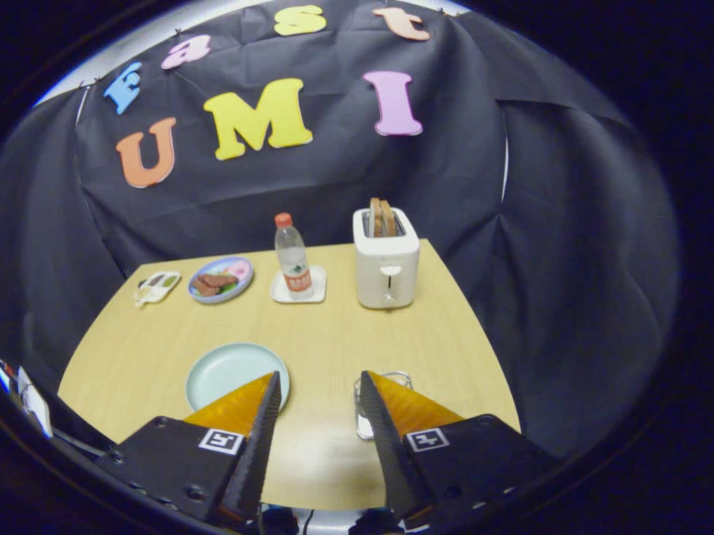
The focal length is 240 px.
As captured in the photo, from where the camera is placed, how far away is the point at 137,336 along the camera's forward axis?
1.332 ft

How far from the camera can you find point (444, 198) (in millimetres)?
796

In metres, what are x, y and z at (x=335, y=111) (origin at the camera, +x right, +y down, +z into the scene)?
(-0.044, -0.570, 0.604)

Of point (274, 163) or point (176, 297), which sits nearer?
point (176, 297)

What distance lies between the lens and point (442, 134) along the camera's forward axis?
0.66 meters

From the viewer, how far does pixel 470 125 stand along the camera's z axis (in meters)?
0.62

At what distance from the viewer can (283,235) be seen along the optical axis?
449 millimetres

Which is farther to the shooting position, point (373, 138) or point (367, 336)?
point (373, 138)

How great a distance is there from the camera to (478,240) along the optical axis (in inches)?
34.42

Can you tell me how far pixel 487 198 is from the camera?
77.4 cm

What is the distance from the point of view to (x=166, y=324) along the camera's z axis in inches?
18.28

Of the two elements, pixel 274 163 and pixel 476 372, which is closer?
pixel 476 372

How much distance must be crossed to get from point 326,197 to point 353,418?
729mm

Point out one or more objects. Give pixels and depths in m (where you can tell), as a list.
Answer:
- water bottle (293, 258)
- wooden table (323, 334): 0.465 m
- white toaster (387, 267): 0.437 m
- wire cutlery holder (362, 416)
- pale green plate (227, 368): 0.372 m
- small white dish (158, 287): 0.563 m

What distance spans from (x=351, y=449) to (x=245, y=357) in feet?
0.93

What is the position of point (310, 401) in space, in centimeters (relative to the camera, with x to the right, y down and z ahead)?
(-6.8, 25.4, 33.0)

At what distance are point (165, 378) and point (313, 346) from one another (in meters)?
0.34

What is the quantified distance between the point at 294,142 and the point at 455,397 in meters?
0.87
